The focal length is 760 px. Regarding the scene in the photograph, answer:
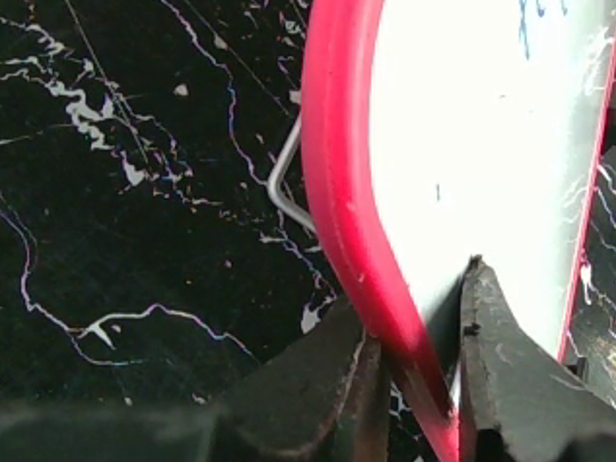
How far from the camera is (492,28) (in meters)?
0.138

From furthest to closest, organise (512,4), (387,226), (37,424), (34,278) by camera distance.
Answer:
(34,278) > (512,4) > (387,226) > (37,424)

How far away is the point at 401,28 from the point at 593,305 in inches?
12.98

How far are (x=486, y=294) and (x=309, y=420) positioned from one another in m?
0.060

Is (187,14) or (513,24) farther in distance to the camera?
(187,14)

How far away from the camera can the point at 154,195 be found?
0.863 ft

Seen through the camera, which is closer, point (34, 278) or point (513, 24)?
point (513, 24)

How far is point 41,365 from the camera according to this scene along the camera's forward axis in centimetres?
23.4

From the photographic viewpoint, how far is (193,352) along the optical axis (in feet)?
0.851

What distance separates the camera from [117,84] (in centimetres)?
26.4

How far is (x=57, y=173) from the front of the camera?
24.7 cm

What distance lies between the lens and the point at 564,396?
87mm

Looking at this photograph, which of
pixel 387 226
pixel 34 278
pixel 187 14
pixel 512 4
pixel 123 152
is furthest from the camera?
pixel 187 14

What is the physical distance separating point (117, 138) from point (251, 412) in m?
0.192

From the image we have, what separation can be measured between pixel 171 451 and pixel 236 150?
0.820 ft

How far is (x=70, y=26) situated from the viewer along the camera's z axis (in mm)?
259

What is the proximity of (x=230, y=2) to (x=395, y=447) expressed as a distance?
0.599ft

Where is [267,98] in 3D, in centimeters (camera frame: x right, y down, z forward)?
(-1.5, -5.2, 29.6)

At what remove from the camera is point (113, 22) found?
0.876 feet

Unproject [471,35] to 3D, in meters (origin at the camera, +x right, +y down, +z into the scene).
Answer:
(0.027, -0.033, 0.124)

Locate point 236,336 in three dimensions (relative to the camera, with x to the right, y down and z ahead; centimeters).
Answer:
(-2.4, 3.6, 26.9)

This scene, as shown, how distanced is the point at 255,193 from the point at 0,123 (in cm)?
8.7

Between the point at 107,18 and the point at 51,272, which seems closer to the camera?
the point at 51,272
